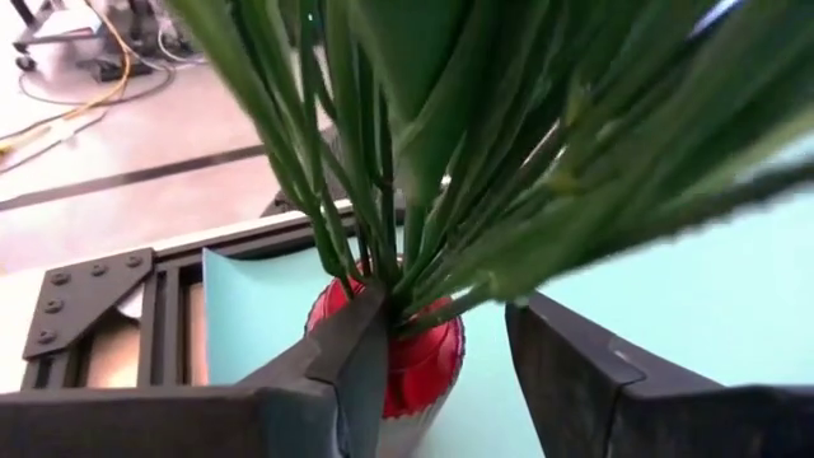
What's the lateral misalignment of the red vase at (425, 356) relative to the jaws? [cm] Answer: Relative to the jaws, the side-to-side position of the red vase at (425, 356) is 0.6cm left.
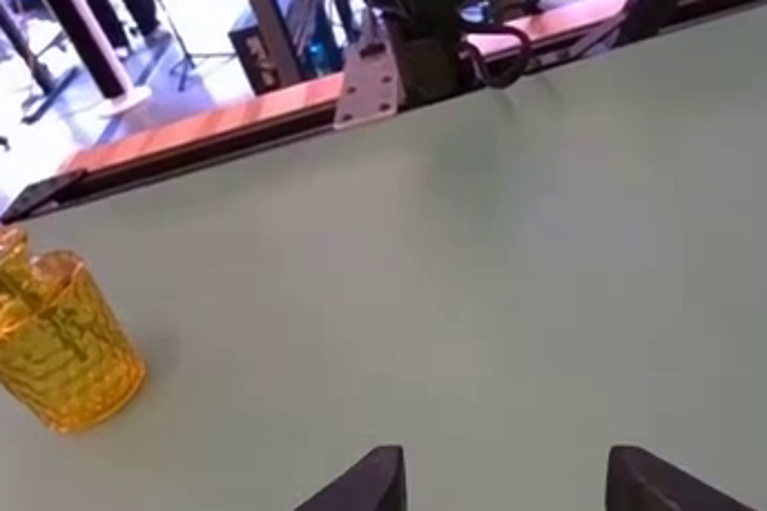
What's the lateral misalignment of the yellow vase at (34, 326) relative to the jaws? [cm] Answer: Relative to the jaws, the side-to-side position of the yellow vase at (34, 326) is 20.6cm left.
